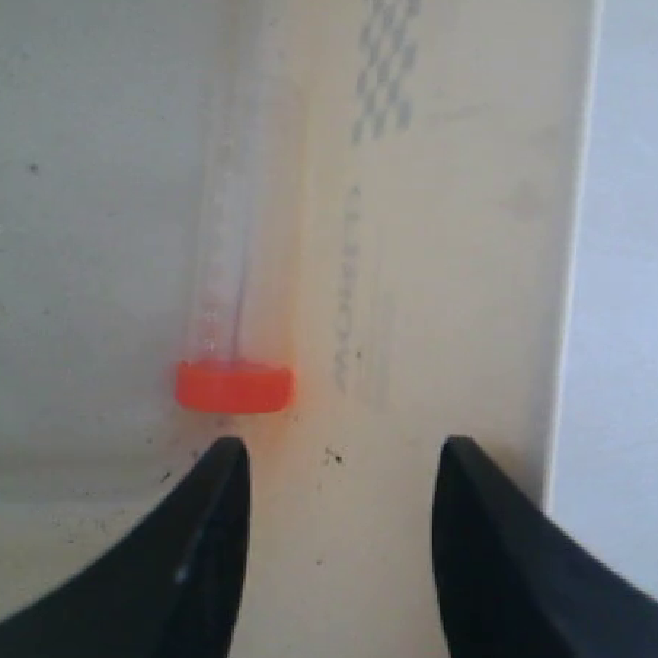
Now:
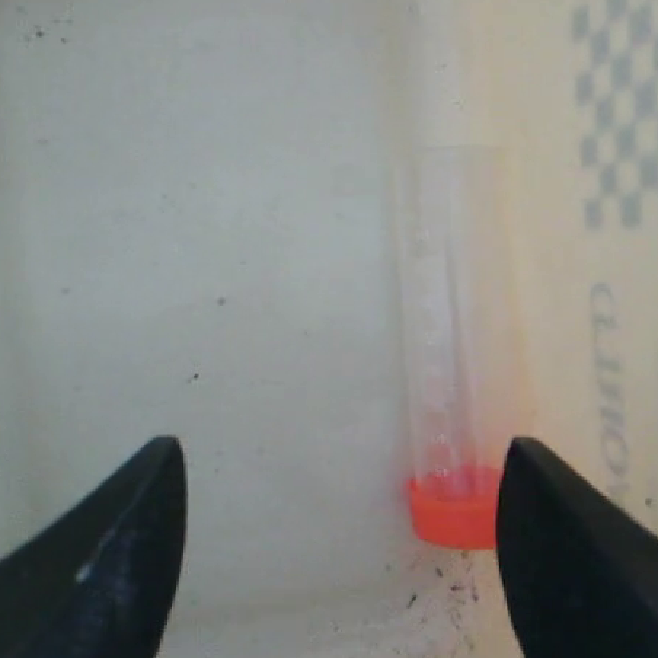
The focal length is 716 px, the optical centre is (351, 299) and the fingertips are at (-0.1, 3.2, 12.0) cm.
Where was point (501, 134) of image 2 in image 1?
[307, 76]
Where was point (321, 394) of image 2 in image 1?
[114, 270]
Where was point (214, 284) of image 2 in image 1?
[29, 150]
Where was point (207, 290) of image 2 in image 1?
[21, 154]
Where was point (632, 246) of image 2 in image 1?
[377, 153]
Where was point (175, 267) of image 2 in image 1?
out of view
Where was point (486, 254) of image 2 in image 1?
[281, 172]
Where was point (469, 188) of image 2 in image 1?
[275, 116]
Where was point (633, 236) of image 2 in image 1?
[378, 144]
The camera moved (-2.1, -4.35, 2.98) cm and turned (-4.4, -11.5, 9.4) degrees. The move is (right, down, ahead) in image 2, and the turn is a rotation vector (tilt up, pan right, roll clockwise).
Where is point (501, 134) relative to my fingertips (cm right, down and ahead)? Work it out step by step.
Match in image 1: (307, 76)
Lens distortion: small
Without the rotation = (307, 76) rotated by (4.4, 11.5, -9.4) degrees = (410, 12)
Parallax in y = 12 − 134 = -122 px
Pixels from centre = 12 − 299 = -287 px
Depth = (focal length × move down − pixels from centre × move ahead) / parallax = (716 × (-4.35) − (-287) × 2.98) / (-122) = (-3114.6 − (-855.26)) / (-122) = -2259.34 / (-122) = 18.5 cm
Right of the camera = (x − centre x) × depth / focal length = (501 − 351) × 18.5 / 716 = 3.9 cm
Down from the camera = (y − centre y) × depth / focal length = (134 − 299) × 18.5 / 716 = -4.3 cm
Offset = (right, down, depth) − fingertips = (3.9, -4.3, 18.5) − (-0.1, 3.2, 12.0) = (4.0, -7.5, 6.5) cm
Is that point where the fingertips would close? no
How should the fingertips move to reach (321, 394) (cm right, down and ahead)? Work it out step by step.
Match in image 1: (114, 270)
Lens distortion: small
Without the rotation = (114, 270) rotated by (4.4, 11.5, -9.4) degrees = (258, 243)
Parallax in y = 243 − 394 = -151 px
Pixels from centre = 243 − 299 = -56 px
Depth = (focal length × move down − pixels from centre × move ahead) / parallax = (716 × (-4.35) − (-56) × 2.98) / (-151) = (-3114.6 − (-166.88)) / (-151) = -2947.72 / (-151) = 19.5 cm
Right of the camera = (x − centre x) × depth / focal length = (321 − 351) × 19.5 / 716 = -0.8 cm
Down from the camera = (y − centre y) × depth / focal length = (394 − 299) × 19.5 / 716 = 2.6 cm
Offset = (right, down, depth) − fingertips = (-0.8, 2.6, 19.5) − (-0.1, 3.2, 12.0) = (-0.7, -0.6, 7.5) cm
Is that point where the fingertips would close? no
